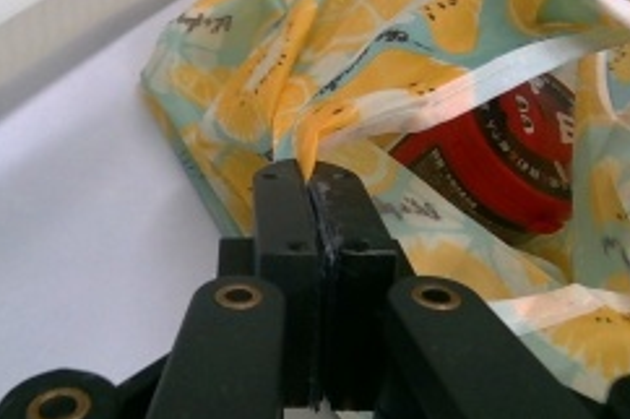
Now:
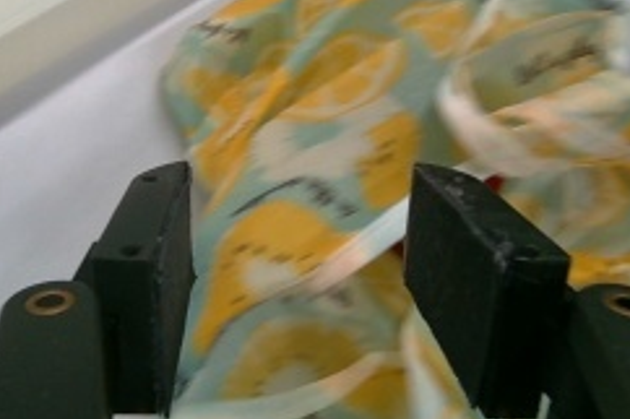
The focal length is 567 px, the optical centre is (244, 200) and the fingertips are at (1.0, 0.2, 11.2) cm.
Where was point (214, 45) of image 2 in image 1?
[198, 37]
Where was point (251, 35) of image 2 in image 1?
[236, 20]
